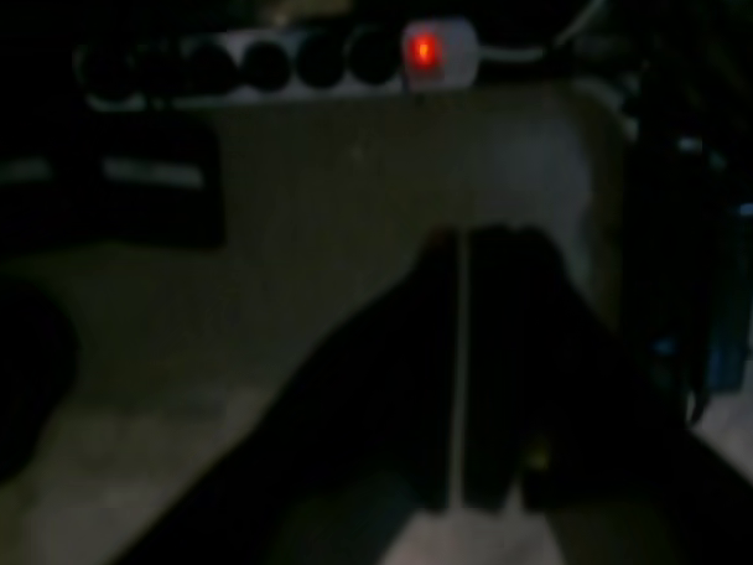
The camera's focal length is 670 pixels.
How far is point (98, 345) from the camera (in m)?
0.776
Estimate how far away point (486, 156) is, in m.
0.664
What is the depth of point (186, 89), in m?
0.524
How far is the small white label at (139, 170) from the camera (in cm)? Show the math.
Actual size ≈ 9.5 cm
Endpoints: (102, 167), (203, 177)
Size in the image = √((203 − 102)² + (177 − 167)²) = 101 px
Distance = focal length × actual size / size in the image = 670 × 9.5 / 101 = 63.0 cm
